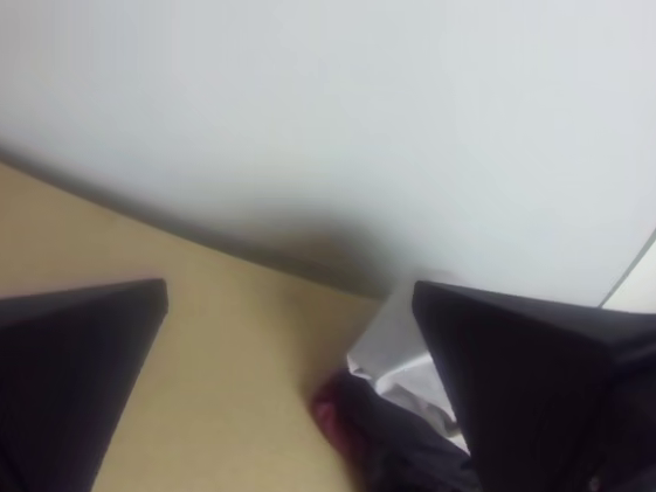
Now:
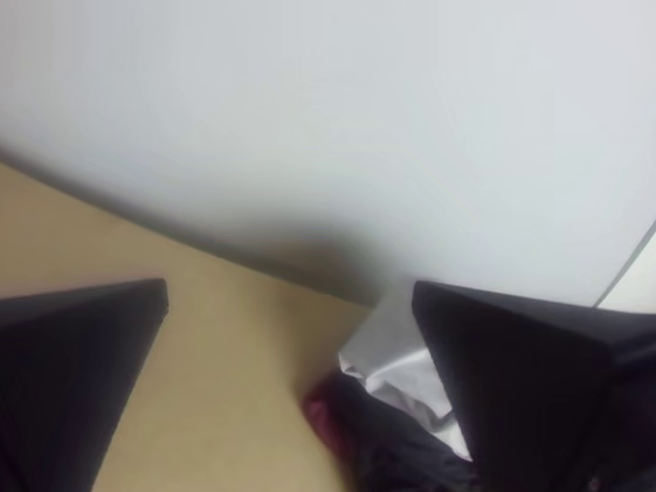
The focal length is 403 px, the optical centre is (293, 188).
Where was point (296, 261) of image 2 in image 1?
[302, 253]
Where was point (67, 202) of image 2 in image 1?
[64, 199]
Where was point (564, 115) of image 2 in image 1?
[577, 98]
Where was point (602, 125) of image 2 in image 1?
[617, 109]
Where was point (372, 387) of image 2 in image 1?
[382, 389]
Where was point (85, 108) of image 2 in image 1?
[82, 101]
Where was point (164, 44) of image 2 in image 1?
[159, 33]
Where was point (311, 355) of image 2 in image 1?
[319, 354]
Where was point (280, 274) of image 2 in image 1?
[286, 267]
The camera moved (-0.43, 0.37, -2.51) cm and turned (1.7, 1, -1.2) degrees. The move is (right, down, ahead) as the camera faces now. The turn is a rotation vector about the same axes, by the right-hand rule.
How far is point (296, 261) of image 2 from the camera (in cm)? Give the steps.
Match in image 1: (302, 253)
Lens distortion: small
Corrected for the turn = (302, 253) rotated by (-1.7, -1, 1.2) degrees = (293, 265)
Parallax in y = 265 - 261 = 4 px, too small to triangulate
Estimated depth ~ 71.8 cm
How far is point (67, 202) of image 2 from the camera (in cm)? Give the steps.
Match in image 1: (64, 199)
Lens distortion: too large to triangulate
Estimated depth ~ 57.9 cm
